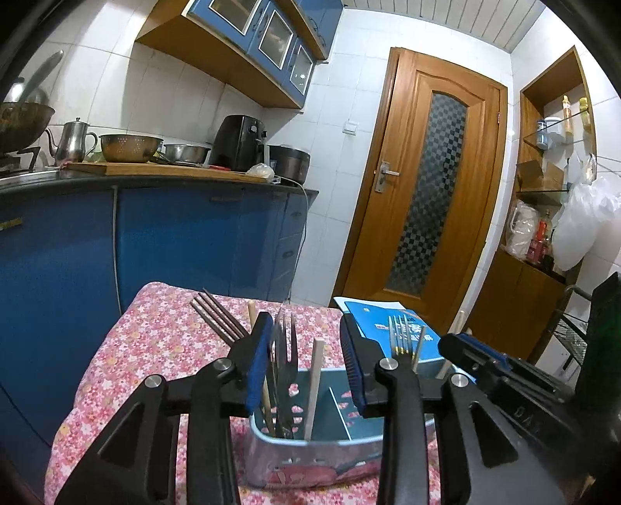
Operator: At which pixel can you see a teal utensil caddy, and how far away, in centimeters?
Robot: 311,443, 10.2 cm
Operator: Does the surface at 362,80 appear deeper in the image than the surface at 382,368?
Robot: yes
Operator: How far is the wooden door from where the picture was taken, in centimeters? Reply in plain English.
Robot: About 123.4 cm from the camera.
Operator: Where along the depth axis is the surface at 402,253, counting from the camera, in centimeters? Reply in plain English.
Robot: Somewhere near 136.3 cm.
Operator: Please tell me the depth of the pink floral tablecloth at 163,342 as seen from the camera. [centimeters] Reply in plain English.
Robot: 26.6 cm, roughly.
